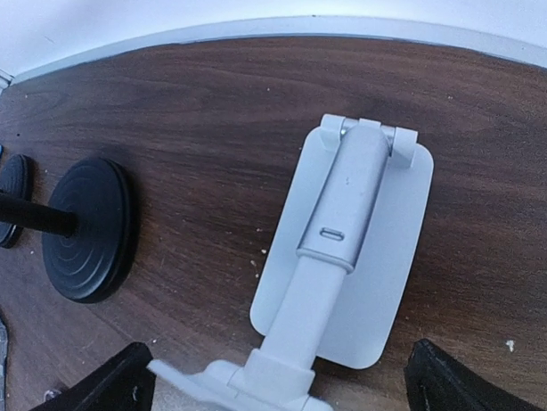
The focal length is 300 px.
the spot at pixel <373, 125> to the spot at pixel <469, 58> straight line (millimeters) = 94
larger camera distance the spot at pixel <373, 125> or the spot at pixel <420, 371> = spot at pixel <373, 125>
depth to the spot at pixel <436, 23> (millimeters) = 158
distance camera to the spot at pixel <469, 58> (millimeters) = 142
